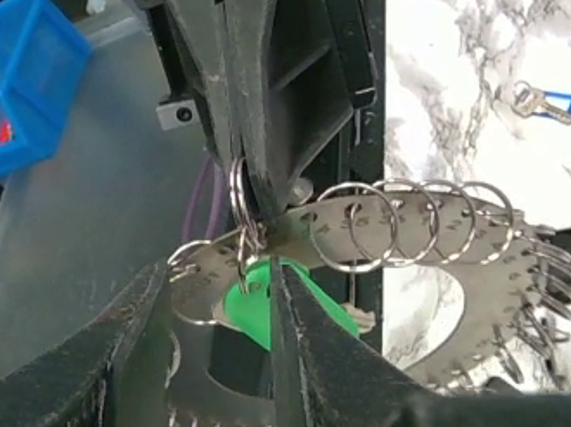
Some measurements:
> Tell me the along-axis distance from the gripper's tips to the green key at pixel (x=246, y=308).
0.2 inches ahead.
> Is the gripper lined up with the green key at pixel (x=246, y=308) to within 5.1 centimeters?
Yes
